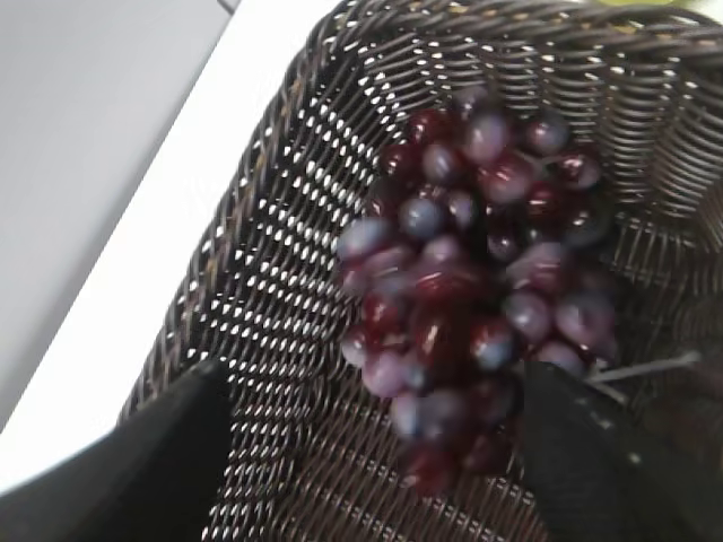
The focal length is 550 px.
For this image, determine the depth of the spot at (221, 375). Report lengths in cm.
Approximately 11.3 cm.
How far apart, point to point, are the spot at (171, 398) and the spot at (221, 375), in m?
Just about 0.015 m.
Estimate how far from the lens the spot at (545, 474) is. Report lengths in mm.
Its depth is about 105 mm.
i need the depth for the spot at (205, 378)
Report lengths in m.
Close to 0.106 m.
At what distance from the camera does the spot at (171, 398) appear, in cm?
The spot at (171, 398) sits about 9.8 cm away.
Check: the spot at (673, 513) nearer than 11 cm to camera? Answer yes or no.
yes
